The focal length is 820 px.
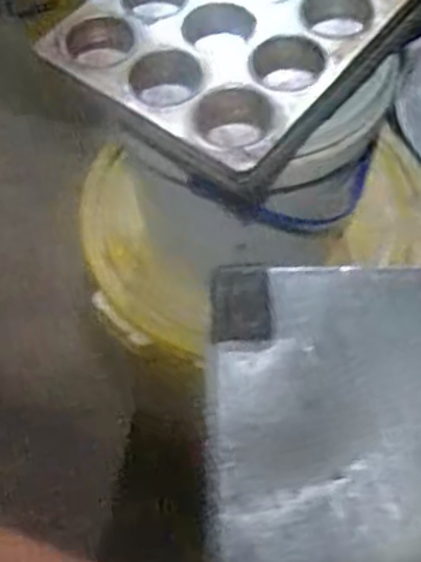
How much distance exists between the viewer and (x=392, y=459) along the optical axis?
567 millimetres

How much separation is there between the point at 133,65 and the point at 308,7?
16.7 centimetres

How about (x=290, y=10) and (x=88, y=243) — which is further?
(x=88, y=243)

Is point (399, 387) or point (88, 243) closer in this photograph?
point (399, 387)

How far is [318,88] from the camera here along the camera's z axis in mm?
689

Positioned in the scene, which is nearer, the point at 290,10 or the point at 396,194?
the point at 290,10

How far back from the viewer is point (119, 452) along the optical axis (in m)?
1.515

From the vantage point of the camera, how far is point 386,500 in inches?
21.77

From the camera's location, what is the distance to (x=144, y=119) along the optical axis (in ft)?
2.225

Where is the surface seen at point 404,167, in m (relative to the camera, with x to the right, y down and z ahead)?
(0.251, -0.148, 1.075)

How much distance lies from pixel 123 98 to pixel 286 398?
11.12 inches

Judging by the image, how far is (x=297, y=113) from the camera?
679mm

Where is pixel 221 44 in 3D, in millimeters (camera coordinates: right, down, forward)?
(9, -210, 721)

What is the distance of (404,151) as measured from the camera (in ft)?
3.520

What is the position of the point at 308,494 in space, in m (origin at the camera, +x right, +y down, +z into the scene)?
(0.064, 0.140, 0.554)

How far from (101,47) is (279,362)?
13.24 inches

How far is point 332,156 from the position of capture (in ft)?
2.465

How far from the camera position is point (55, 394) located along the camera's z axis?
154.6 centimetres

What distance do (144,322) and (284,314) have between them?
0.387 metres

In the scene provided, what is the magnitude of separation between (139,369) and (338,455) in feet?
3.196

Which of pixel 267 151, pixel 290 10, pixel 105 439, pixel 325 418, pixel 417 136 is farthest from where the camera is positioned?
pixel 105 439

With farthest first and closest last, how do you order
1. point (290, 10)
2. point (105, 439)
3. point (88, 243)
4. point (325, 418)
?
1. point (105, 439)
2. point (88, 243)
3. point (290, 10)
4. point (325, 418)

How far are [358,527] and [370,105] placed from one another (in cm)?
37.6
